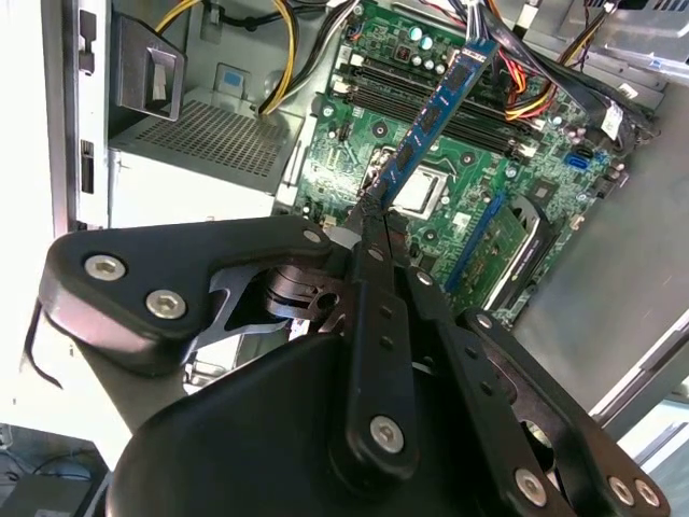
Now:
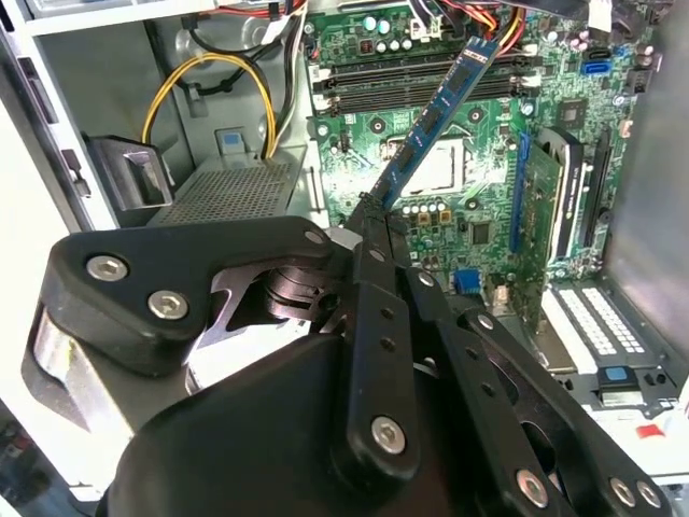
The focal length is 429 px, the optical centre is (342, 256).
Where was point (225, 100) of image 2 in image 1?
[242, 38]
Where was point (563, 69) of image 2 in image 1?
[552, 152]
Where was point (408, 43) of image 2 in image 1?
[441, 68]
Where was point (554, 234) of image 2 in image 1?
[496, 289]
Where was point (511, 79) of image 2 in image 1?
[511, 141]
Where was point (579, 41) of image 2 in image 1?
[575, 135]
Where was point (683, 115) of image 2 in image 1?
[625, 230]
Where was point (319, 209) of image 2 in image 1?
[289, 184]
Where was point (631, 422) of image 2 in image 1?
hidden
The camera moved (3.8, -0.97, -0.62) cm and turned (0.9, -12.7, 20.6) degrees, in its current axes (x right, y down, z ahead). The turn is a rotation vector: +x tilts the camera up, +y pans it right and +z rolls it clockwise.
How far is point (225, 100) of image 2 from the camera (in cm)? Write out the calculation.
Match in image 1: (242, 38)
Lens distortion: small
With the camera's turn undone = (242, 38) rotated by (-0.9, 12.7, -20.6) degrees = (272, 86)
Disparity in x = 272 - 225 = 47 px
Pixels from centre = 272 - 342 = -70 px
Depth = (focal length * move right - pixels from centre * move ahead) / disparity = (429 * 3.8 - (-70) * (-0.62)) / 47 = (1630.2 - 43.4) / 47 = 1586.8 / 47 = 33.8 cm
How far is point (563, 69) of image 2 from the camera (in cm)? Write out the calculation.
Match in image 1: (552, 152)
Lens distortion: small
With the camera's turn undone = (552, 152) rotated by (-0.9, 12.7, -20.6) degrees = (623, 51)
Disparity in x = 623 - 563 = 60 px
Pixels from centre = 623 - 342 = 281 px
Depth = (focal length * move right - pixels from centre * move ahead) / disparity = (429 * 3.8 - 281 * (-0.62)) / 60 = (1630.2 - (-174.22)) / 60 = 1804.42 / 60 = 30.1 cm
